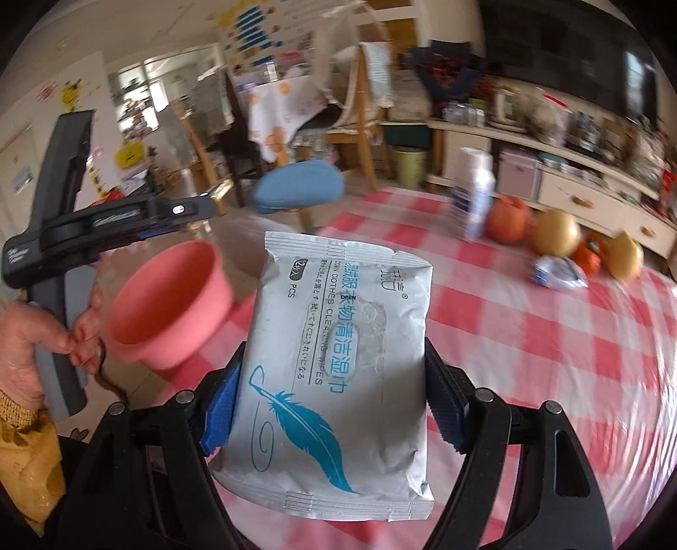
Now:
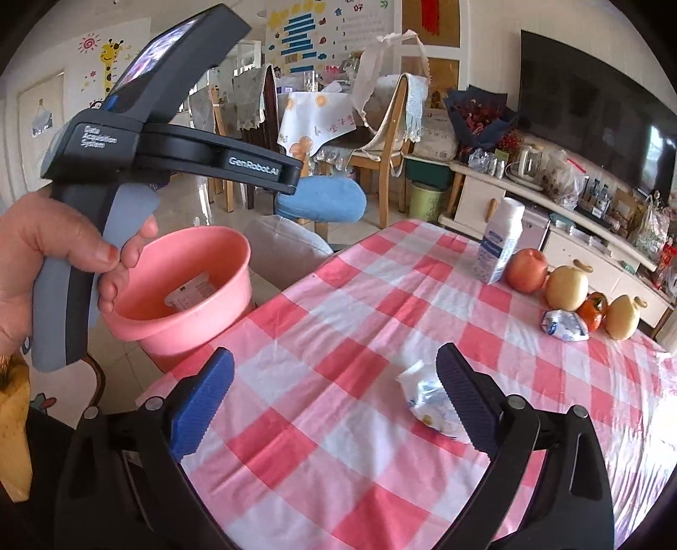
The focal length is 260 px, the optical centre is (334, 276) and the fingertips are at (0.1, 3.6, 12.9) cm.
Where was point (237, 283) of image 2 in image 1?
[214, 290]
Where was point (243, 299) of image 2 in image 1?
[225, 302]
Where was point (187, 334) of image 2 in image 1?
[177, 347]
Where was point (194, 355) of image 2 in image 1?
[187, 364]
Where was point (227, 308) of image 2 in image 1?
[210, 314]
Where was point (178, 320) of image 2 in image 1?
[164, 337]
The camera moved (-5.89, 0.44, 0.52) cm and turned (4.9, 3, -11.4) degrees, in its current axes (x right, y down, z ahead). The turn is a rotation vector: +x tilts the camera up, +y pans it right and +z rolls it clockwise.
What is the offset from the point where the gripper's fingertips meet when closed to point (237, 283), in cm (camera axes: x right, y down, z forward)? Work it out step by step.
Same point in image 1: (214, 290)
Lens distortion: too large to triangulate
Depth by eye ≈ 27.6 cm
Right of the camera ≈ -10.9 cm
Down from the camera ≈ 0.9 cm
From the fingertips = (right, down, depth) - fingertips = (-10.9, 0.9, 27.6) - (0.1, 3.6, 12.9) = (-11.0, -2.7, 14.7) cm
Would the fingertips close on that exact spot? no
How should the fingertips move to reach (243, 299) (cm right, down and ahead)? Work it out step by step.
Same point in image 1: (225, 302)
Lens distortion: too large to triangulate
Depth by eye ≈ 30.0 cm
Right of the camera ≈ -11.0 cm
Down from the camera ≈ 2.9 cm
From the fingertips = (right, down, depth) - fingertips = (-11.0, 2.9, 30.0) - (0.1, 3.6, 12.9) = (-11.1, -0.7, 17.1) cm
Would the fingertips close on that exact spot? no
